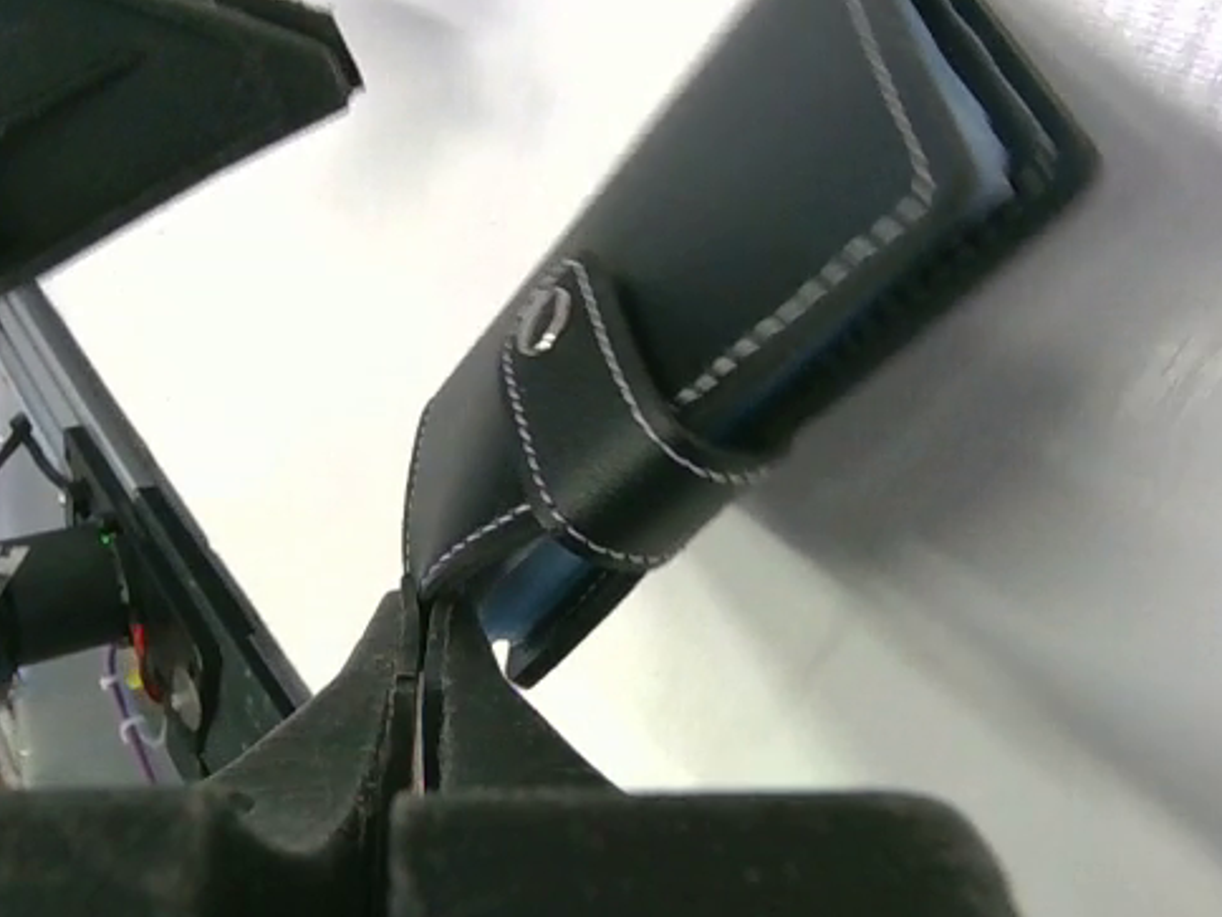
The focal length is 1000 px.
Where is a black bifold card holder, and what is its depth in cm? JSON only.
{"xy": [862, 147], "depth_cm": 10.4}
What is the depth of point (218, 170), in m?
0.18
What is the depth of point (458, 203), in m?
0.23
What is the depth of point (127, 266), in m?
0.44
